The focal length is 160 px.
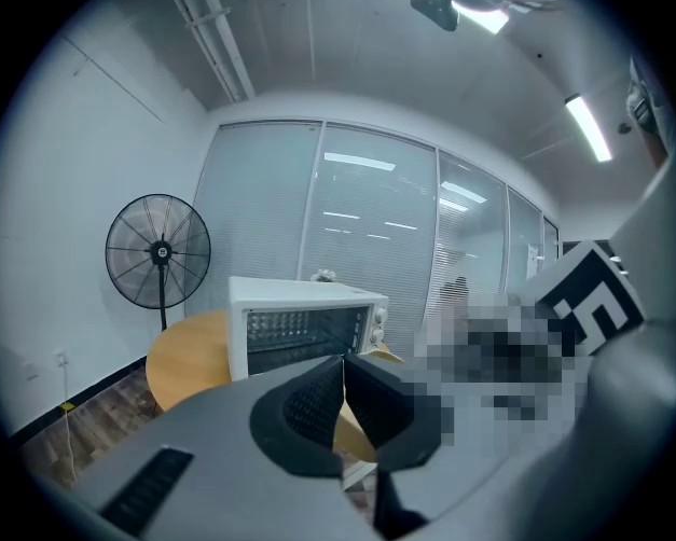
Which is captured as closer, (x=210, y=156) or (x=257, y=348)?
(x=257, y=348)

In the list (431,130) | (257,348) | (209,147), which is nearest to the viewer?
(257,348)

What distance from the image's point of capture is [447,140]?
1.202m

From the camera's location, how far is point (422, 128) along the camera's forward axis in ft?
3.868

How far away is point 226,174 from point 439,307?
2.167 m

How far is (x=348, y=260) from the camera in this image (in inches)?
47.25

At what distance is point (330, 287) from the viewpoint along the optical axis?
0.517 metres

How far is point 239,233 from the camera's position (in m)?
1.145

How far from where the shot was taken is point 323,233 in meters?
1.182

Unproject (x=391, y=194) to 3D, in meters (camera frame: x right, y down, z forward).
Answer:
(0.432, -0.611, 1.199)

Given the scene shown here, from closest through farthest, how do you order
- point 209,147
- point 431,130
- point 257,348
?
point 257,348, point 209,147, point 431,130

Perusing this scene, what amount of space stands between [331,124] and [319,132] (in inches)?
5.41

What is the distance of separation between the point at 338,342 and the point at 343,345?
0.031 metres

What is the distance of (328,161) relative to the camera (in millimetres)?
1159

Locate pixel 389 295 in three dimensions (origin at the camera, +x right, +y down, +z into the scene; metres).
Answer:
(0.404, 0.199, 1.228)

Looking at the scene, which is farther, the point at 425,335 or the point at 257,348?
the point at 425,335

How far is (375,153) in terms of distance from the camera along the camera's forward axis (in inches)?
46.38

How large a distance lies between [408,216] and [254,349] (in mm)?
1321

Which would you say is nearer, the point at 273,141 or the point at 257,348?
the point at 257,348

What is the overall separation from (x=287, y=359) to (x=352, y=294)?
0.307m

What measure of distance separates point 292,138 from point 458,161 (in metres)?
1.600

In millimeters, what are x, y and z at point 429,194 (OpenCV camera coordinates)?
(789, -656, 1217)

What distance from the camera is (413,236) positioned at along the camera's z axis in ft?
4.007
